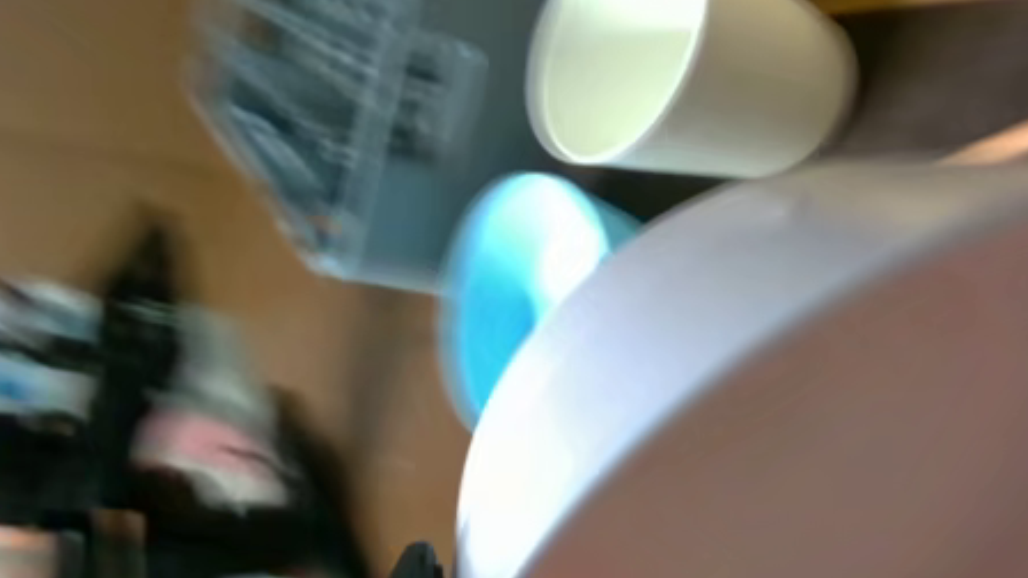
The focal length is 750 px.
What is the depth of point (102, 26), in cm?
87.1
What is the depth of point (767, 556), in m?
0.131
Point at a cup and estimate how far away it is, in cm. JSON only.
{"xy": [689, 63], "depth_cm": 20.0}
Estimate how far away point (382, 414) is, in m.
0.547
